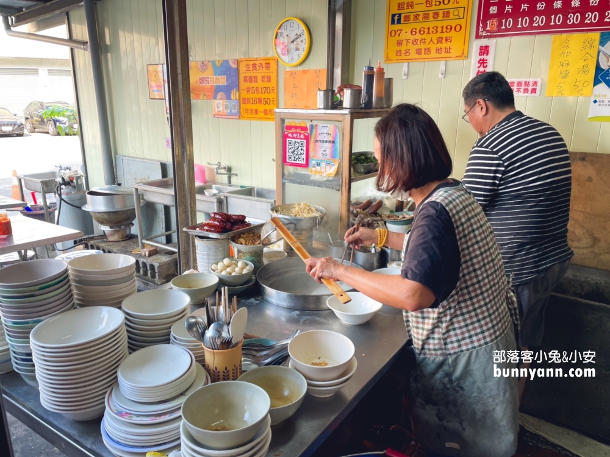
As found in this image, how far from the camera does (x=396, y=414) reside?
2.14 meters

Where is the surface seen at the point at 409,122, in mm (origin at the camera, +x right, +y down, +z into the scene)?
(353, -360, 1475)

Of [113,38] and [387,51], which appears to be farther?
[113,38]

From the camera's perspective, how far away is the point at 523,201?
2.28 metres

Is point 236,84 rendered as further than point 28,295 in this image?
Yes

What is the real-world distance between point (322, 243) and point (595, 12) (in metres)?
2.16

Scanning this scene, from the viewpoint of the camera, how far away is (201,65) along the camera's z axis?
4.82 metres

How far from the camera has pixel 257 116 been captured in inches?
176

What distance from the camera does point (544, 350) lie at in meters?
2.93

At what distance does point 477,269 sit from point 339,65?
8.58 ft

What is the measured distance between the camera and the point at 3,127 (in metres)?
15.0

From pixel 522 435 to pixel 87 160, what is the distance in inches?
266

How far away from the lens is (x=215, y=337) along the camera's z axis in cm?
124

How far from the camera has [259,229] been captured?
7.73 feet

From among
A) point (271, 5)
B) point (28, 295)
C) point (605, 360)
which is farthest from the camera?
point (271, 5)

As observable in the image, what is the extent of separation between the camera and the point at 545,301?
262 cm

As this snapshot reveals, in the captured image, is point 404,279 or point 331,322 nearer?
point 404,279

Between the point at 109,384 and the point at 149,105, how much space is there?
511 cm

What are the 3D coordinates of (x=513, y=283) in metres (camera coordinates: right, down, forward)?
(1.16, 0.31, 2.42)

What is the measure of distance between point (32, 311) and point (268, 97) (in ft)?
11.2

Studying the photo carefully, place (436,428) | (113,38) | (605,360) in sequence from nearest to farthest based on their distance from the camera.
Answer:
(436,428), (605,360), (113,38)

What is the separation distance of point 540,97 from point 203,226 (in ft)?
7.79

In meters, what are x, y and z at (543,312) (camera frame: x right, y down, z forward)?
(1.48, 0.52, 2.69)
